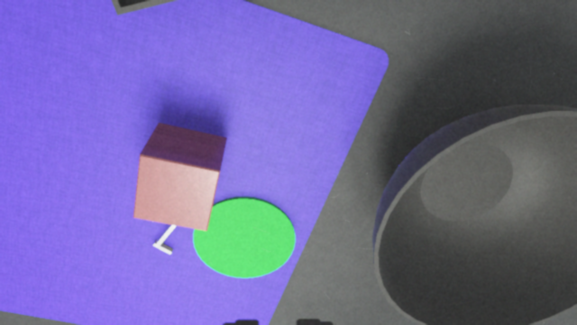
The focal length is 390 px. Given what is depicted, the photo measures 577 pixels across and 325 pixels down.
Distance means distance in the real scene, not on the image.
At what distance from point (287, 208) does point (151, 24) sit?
0.556 feet

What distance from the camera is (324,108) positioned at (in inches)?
11.22

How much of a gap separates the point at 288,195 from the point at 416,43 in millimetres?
148

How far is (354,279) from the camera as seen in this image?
37.2 centimetres

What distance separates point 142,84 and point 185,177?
7.4 centimetres

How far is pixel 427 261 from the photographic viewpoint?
331mm

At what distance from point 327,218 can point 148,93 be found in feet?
0.569

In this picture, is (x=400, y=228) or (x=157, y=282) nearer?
(x=400, y=228)

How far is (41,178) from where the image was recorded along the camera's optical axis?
30.2 centimetres

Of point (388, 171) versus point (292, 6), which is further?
point (388, 171)

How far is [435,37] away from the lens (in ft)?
0.869

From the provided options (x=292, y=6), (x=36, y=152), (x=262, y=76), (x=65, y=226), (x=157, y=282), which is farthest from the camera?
(x=157, y=282)

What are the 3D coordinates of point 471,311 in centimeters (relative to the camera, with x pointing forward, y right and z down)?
(31.5, 14.6, 11.9)

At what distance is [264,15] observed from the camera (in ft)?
0.827

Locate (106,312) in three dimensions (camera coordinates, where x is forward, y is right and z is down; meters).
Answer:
(0.377, -0.174, 0.144)

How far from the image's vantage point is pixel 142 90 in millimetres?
272

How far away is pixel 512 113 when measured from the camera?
220mm

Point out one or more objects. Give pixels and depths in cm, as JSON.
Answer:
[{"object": "hex key", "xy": [163, 237], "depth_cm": 32.9}, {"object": "coaster", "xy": [245, 237], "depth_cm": 33.5}, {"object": "bowl", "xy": [483, 221], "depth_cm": 33.7}, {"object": "block", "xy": [178, 177], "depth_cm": 25.0}]
